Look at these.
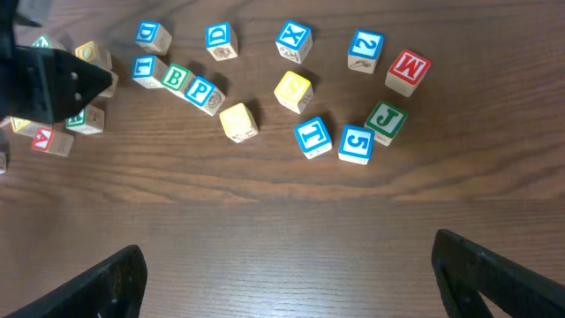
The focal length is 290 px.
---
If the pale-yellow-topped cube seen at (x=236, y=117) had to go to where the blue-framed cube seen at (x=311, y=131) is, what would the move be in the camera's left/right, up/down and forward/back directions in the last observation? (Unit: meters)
0.079 metres to the right, then 0.017 metres down, then 0.022 metres back

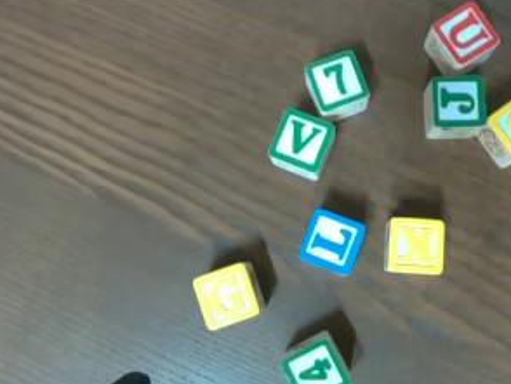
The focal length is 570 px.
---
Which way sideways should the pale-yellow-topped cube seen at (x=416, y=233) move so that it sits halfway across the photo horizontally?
left

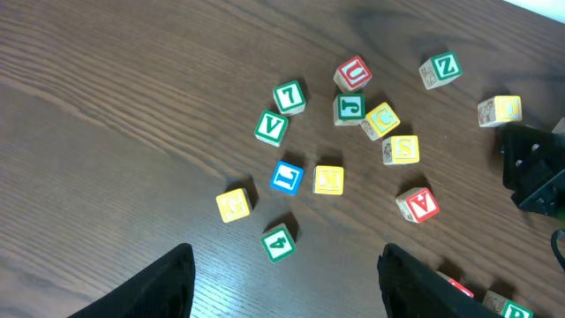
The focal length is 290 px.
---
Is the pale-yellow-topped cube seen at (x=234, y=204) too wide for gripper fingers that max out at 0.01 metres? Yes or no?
yes

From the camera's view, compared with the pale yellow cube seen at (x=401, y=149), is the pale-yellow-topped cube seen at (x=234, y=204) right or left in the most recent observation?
left

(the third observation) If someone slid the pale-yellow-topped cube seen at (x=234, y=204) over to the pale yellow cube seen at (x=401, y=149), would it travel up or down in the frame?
up

